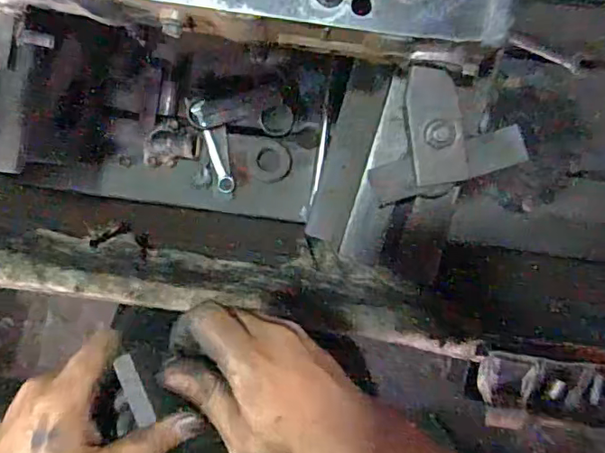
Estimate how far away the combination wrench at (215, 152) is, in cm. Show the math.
Edges: (199, 100), (233, 191)
Actual span across the line of sight ≈ 14.4 cm
Span in pixels = √((233 − 199)² + (191 − 100)²) = 97 px
Focal length ≈ 530 px
Distance from the camera = focal length × actual span / span in pixels = 530 × 14.4 / 97 = 78.7 cm
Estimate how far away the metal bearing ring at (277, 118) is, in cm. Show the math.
Edges: (259, 120), (295, 120)
Actual span across the line of sight ≈ 5.2 cm
Span in pixels = 295 − 259 = 36 px
Distance from the camera = focal length × actual span / span in pixels = 530 × 5.2 / 36 = 76.6 cm
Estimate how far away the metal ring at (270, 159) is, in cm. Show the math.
Edges: (272, 140), (272, 183)
Actual span across the line of sight ≈ 6.4 cm
Span in pixels = 183 − 140 = 43 px
Distance from the camera = focal length × actual span / span in pixels = 530 × 6.4 / 43 = 78.9 cm
